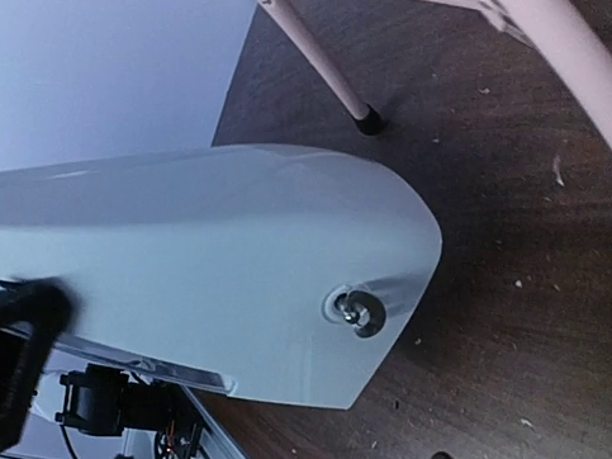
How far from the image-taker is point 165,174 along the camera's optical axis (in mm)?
150

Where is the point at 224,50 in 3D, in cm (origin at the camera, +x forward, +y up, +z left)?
(76.2, 34.3, 14.9)

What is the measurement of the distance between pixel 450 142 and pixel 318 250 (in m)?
0.163

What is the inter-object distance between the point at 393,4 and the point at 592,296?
31.2cm

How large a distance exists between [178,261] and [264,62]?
0.531 metres

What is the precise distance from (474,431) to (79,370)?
0.443 metres

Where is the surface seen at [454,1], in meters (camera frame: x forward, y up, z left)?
(0.194, 0.118, -0.078)

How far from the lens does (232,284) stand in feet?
0.471

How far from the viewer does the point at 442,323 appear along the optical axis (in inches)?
9.22

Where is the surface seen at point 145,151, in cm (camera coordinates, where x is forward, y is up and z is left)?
(68.6, 13.4, 27.0)

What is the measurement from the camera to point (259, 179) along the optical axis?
0.156 metres

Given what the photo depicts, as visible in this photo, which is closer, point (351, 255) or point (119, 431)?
point (351, 255)

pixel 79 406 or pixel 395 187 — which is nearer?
pixel 395 187

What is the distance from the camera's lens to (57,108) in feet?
1.982

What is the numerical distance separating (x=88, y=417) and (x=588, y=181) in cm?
51.3

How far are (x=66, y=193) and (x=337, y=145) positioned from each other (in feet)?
0.909

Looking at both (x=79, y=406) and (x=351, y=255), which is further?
(x=79, y=406)

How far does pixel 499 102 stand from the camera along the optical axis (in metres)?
0.239

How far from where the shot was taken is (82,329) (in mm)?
136

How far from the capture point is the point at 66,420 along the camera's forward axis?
0.406 metres

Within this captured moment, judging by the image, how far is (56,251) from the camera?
12.1 centimetres

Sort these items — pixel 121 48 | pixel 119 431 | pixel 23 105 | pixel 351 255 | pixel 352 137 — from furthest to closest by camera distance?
1. pixel 121 48
2. pixel 23 105
3. pixel 119 431
4. pixel 352 137
5. pixel 351 255

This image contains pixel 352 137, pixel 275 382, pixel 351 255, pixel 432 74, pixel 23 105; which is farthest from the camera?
pixel 23 105
